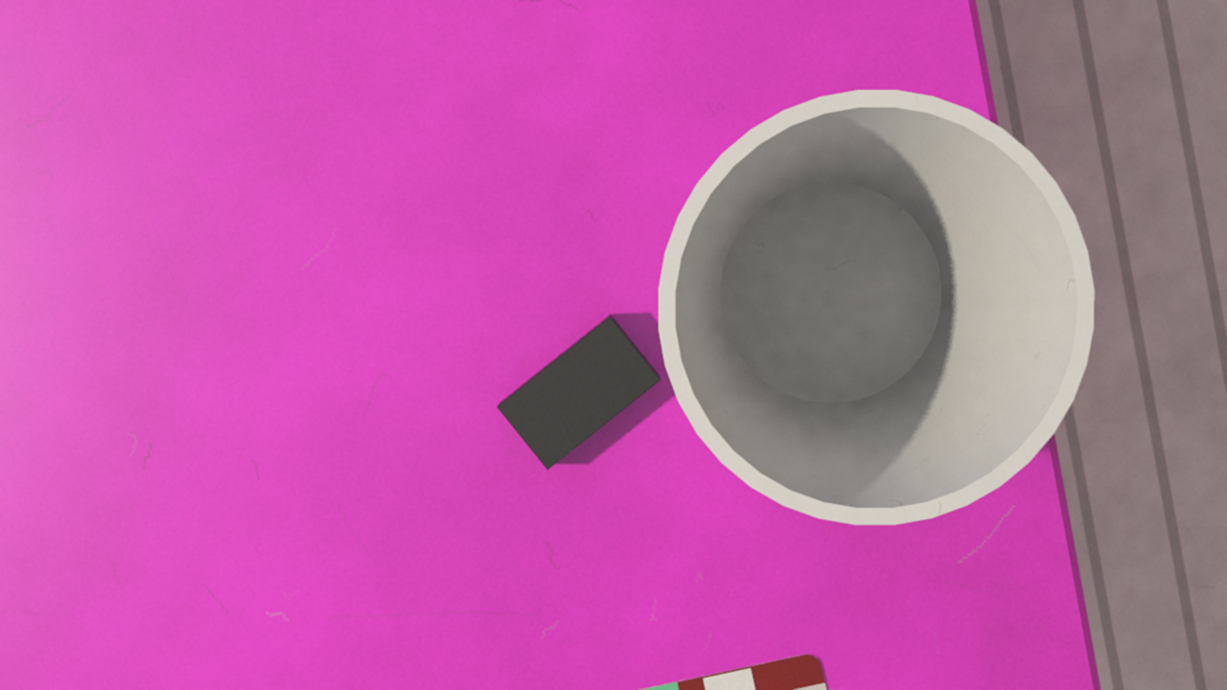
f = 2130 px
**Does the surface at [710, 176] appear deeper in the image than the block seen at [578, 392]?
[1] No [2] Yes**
[1] No

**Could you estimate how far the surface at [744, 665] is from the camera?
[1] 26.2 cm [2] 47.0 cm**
[2] 47.0 cm

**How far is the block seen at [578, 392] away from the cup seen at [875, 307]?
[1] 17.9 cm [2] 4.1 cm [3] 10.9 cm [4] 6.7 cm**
[4] 6.7 cm

